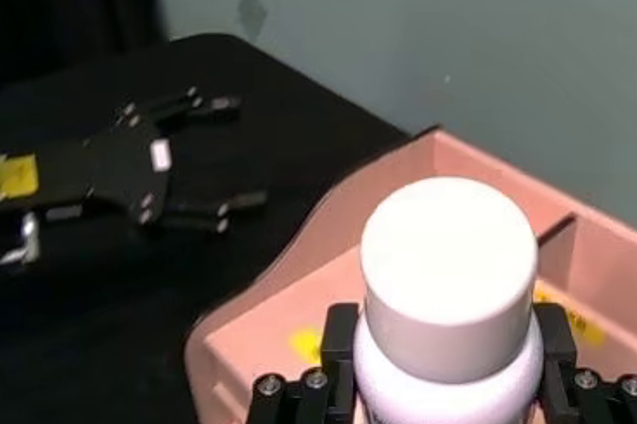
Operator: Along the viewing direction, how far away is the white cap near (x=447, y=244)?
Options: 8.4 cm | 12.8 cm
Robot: 12.8 cm
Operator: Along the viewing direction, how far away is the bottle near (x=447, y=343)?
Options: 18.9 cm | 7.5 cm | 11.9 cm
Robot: 11.9 cm
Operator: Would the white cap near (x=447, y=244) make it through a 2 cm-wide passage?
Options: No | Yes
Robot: No
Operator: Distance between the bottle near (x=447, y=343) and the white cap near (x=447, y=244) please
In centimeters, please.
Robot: 1.8 cm
